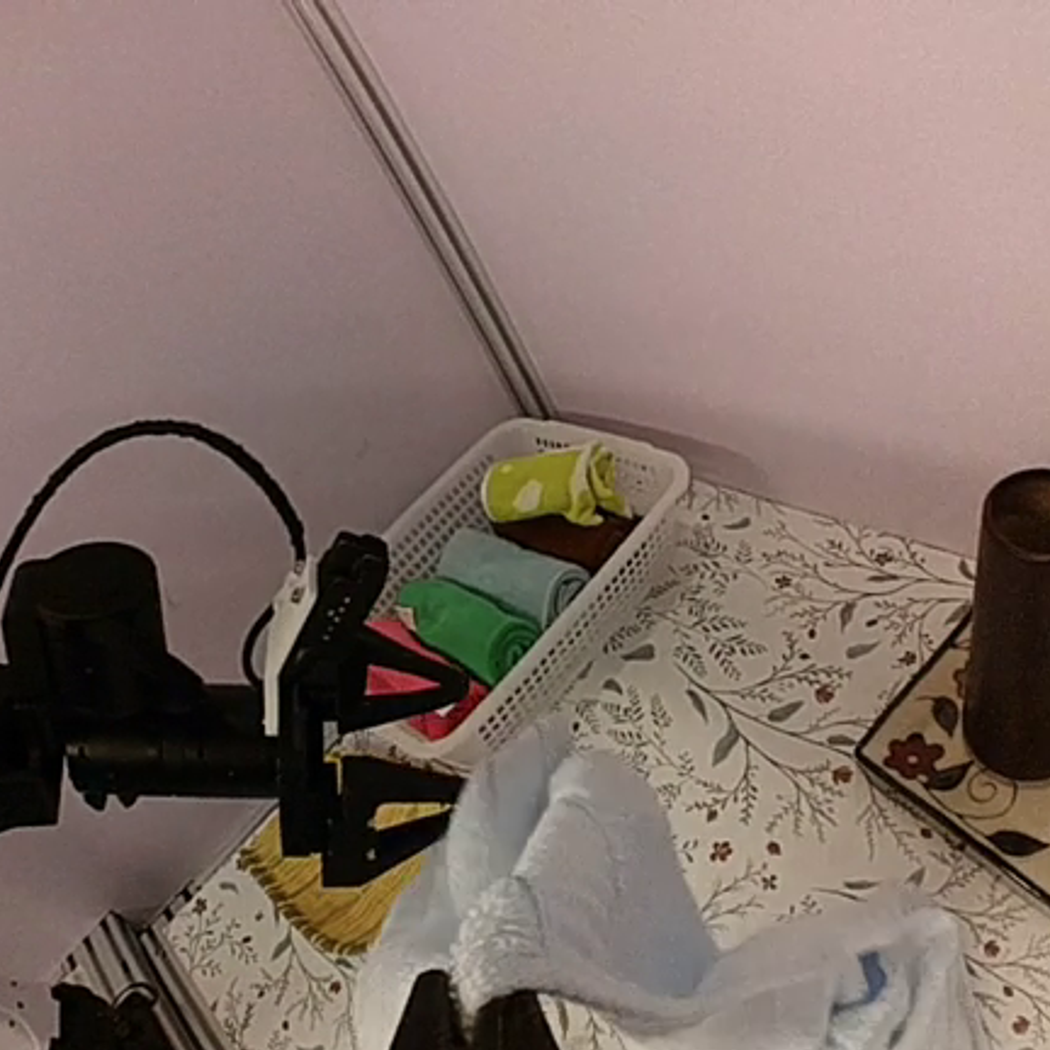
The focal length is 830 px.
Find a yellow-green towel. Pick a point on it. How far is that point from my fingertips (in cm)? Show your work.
Where the fingertips would meet: at (474, 1001), depth ≈ 9.3 cm
Yellow-green towel: at (569, 484), depth ≈ 73.8 cm
Forward = object depth − fingertip depth = 73.8 − 9.3 = 64.5 cm
Right of the fingertips ≈ 9.4 cm
Down from the fingertips ≈ -13.6 cm
Distance = √(forward² + right² + down²) = √(64.5² + 9.4² + (-13.6)²) = 66.6 cm
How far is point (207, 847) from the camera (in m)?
0.827
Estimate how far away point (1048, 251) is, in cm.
37.5
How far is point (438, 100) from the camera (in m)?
0.653
